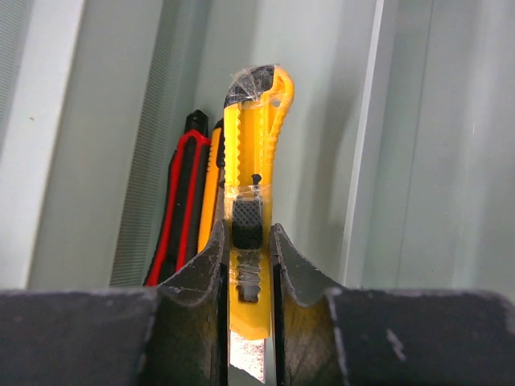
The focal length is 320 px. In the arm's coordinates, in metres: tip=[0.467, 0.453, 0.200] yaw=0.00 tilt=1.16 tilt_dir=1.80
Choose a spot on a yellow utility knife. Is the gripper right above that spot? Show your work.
Yellow utility knife: at (260, 96)
Spot straight below the gripper: (251, 231)
Error right in the image ~ 0.013 m
Error up in the image ~ 0.058 m
Image right, in the arm's axes = (cos(yaw), sin(yaw)) = (cos(0.00), sin(0.00)) = (1.000, 0.000)
Image up, in the arm's axes = (-sin(yaw), cos(yaw)) = (0.000, 1.000)
Move = error right * image right + error up * image up = 0.013 * (1.000, 0.000) + 0.058 * (0.000, 1.000) = (0.013, 0.058) m
Goal = tip + move = (0.467, 0.453) + (0.013, 0.058) = (0.480, 0.511) m
Distance to move = sqrt(0.013**2 + 0.058**2) = 0.059 m
Lined up (within 0.02 m)? 0.059 >= 0.02, so no
